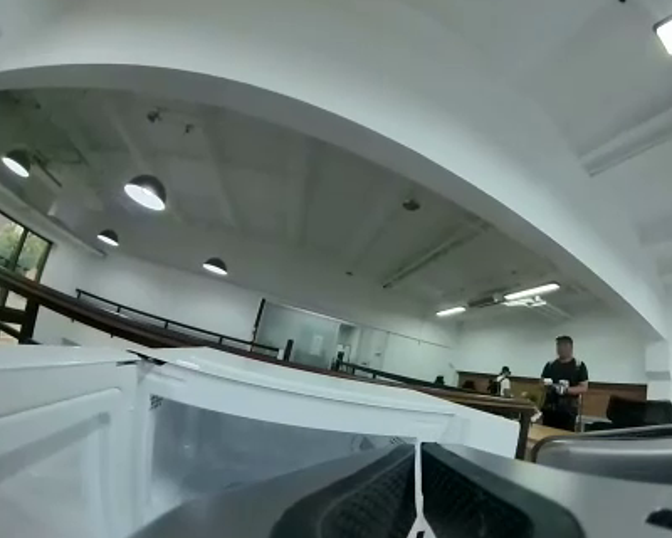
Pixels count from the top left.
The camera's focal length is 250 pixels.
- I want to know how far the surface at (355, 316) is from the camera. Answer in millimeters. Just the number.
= 5268
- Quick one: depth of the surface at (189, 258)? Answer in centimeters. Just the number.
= 525.9
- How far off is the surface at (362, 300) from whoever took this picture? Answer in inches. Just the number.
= 212.2
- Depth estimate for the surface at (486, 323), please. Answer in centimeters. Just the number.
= 479.1
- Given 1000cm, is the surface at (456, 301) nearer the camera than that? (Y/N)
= Y
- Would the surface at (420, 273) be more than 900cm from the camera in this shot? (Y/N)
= N
